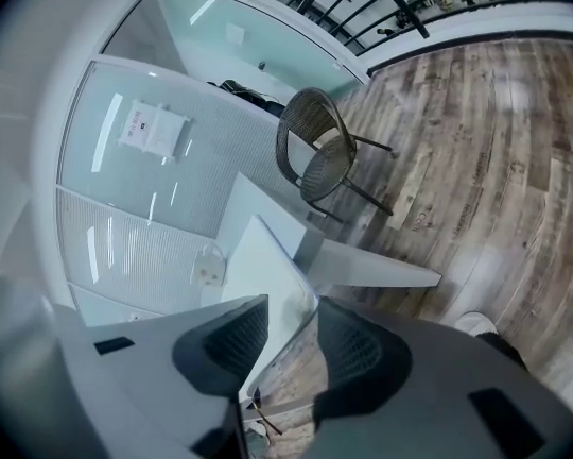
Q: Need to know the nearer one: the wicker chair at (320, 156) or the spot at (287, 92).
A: Pretty sure it's the wicker chair at (320, 156).
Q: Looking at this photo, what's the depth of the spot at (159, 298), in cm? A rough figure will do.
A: Somewhere near 133 centimetres.
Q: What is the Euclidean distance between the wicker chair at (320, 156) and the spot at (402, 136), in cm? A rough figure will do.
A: Roughly 56 centimetres.
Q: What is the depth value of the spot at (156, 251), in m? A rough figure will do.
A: It's about 1.17 metres away.
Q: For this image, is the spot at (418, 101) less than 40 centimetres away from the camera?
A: no
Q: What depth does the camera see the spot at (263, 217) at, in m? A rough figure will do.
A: Roughly 0.25 metres from the viewpoint.
